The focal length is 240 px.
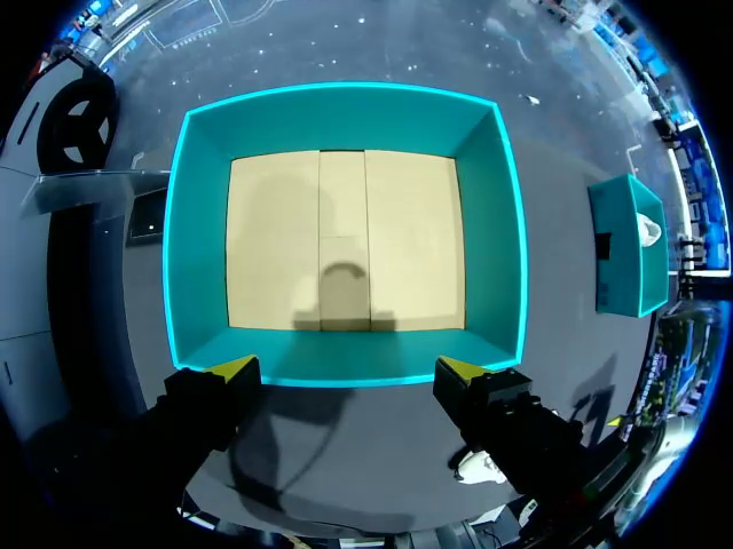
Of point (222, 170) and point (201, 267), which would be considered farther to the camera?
point (222, 170)

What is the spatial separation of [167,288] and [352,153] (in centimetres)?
30.1

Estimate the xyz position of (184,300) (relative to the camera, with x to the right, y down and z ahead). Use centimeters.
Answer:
(-19.6, 3.0, 22.2)

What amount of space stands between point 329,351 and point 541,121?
61.7 cm

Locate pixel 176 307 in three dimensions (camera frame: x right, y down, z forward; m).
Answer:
(-0.195, 0.036, 0.205)

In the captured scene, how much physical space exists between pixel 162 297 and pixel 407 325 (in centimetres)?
41.8

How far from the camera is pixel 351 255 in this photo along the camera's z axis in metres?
0.33

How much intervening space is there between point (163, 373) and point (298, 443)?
291 mm

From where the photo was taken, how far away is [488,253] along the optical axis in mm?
271

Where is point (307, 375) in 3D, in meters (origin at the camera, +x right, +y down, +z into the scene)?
(-0.046, 0.093, 0.204)

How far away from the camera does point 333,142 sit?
305 millimetres

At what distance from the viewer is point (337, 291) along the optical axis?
33.2 cm

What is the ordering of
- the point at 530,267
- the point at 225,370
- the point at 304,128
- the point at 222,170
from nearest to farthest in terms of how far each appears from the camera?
the point at 225,370 < the point at 304,128 < the point at 222,170 < the point at 530,267

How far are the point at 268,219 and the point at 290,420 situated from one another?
1.054 feet

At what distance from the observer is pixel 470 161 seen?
0.943 ft

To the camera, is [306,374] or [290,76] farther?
[290,76]

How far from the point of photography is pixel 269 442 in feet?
1.10

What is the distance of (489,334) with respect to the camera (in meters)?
0.27

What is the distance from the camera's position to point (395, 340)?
29.7cm

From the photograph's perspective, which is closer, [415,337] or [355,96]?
[355,96]

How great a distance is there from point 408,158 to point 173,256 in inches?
13.32

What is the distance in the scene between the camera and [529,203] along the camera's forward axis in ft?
1.13

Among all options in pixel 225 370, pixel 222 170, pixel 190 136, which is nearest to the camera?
pixel 225 370
